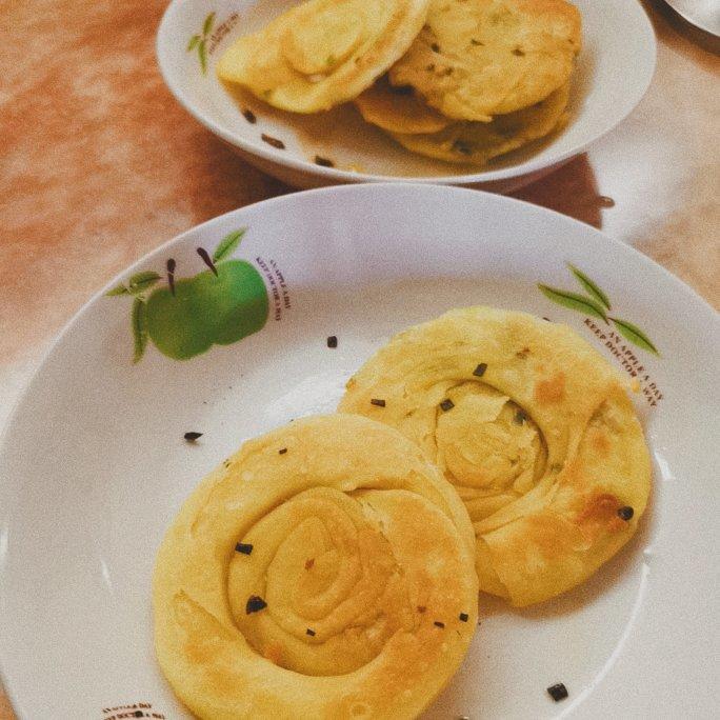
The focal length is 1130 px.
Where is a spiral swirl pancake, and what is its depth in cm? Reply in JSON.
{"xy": [317, 579], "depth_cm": 31.2}
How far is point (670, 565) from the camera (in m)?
0.331
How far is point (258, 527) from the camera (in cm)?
32.0
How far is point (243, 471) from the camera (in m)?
0.327
